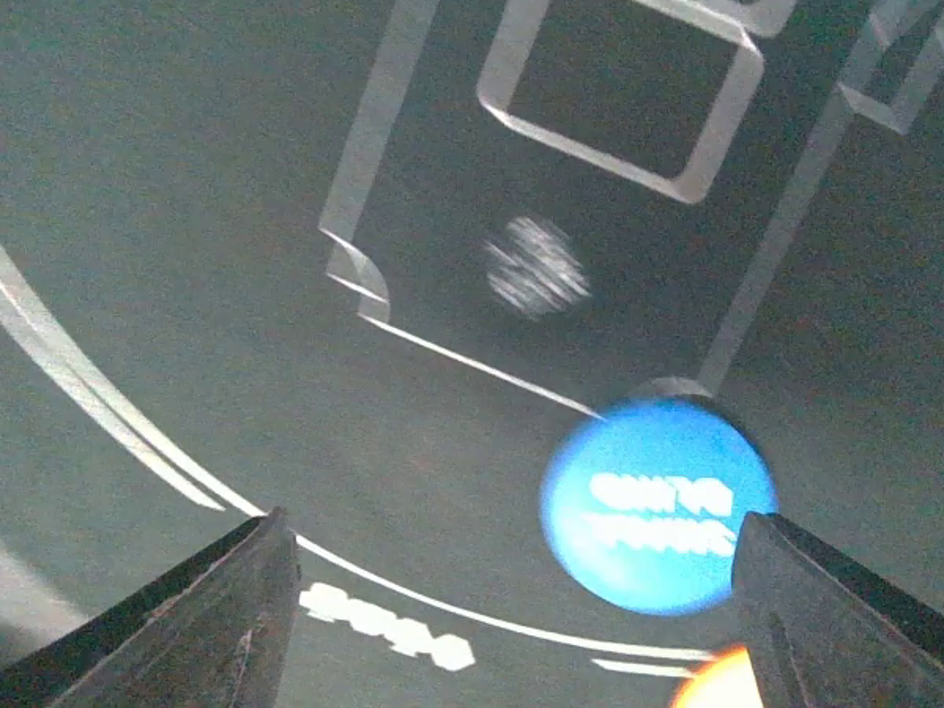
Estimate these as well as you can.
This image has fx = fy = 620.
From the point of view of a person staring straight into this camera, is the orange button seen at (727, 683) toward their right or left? Left.
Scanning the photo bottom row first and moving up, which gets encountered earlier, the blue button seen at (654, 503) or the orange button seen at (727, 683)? The orange button.
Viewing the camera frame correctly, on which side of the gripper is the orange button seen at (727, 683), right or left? Right.
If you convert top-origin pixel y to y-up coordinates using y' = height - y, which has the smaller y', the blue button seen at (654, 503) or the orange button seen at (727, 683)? The orange button.
